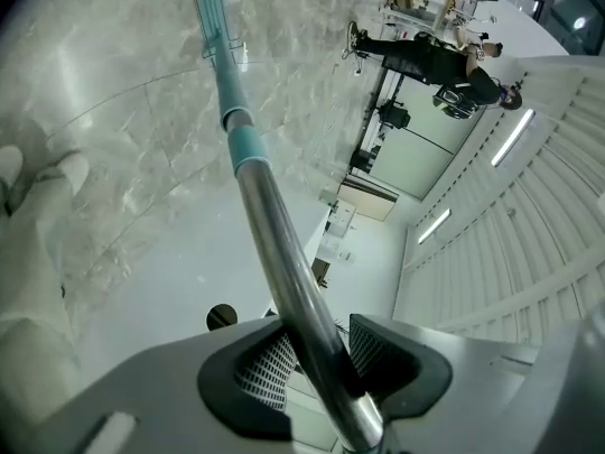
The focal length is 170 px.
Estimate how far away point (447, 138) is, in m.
3.520
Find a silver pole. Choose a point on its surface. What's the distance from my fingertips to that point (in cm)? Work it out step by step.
Where the fingertips would meet: at (334, 313), depth ≈ 11.0 cm
Silver pole: at (324, 357), depth ≈ 6.8 cm
Ahead = object depth − fingertip depth = 6.8 − 11.0 = -4.2 cm
Right of the fingertips ≈ -0.7 cm
Down from the fingertips ≈ 0.3 cm
Distance = √(ahead² + right² + down²) = √((-4.2)² + (-0.7)² + 0.3²) = 4.3 cm
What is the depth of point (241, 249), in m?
0.641
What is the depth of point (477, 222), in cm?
257.6
